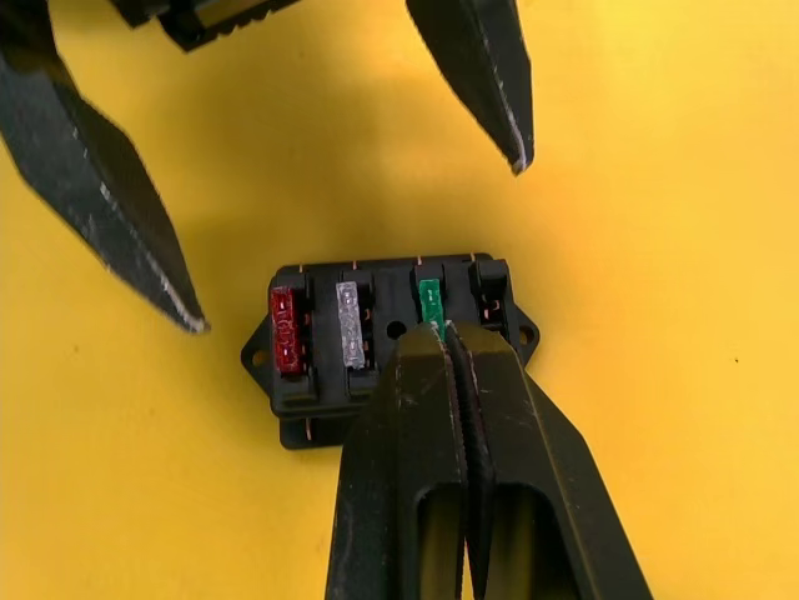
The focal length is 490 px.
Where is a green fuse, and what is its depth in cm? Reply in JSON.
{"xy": [428, 286], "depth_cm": 12.6}
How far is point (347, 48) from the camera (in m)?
0.165
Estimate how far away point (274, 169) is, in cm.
15.5
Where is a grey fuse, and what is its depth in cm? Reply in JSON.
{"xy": [353, 356], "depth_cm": 12.3}
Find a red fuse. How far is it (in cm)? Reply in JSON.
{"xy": [281, 296], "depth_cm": 12.3}
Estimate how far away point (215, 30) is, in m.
0.120
